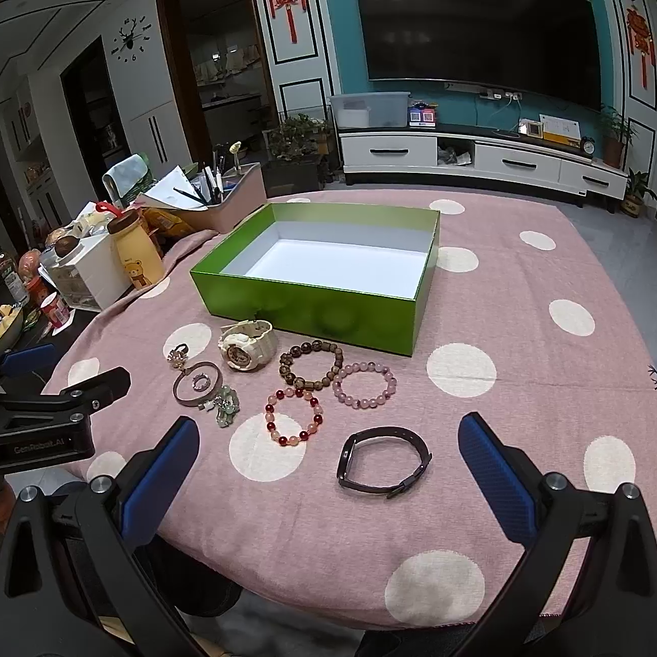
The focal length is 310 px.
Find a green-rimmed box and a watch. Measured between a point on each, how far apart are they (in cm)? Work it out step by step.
Green-rimmed box: pixel (344, 272), depth ≈ 43.3 cm
Watch: pixel (248, 343), depth ≈ 30.8 cm
Offset across the image ≈ 13.8 cm
Depth offset = 43.3 − 30.8 = 12.5 cm
Total distance = √(offset across the image² + depth offset²) = √(13.8² + 12.5²) = 18.6 cm
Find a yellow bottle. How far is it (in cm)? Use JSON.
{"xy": [139, 256], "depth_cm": 46.1}
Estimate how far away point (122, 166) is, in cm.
55.5
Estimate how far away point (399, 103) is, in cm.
146.0
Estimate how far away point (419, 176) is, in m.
1.78
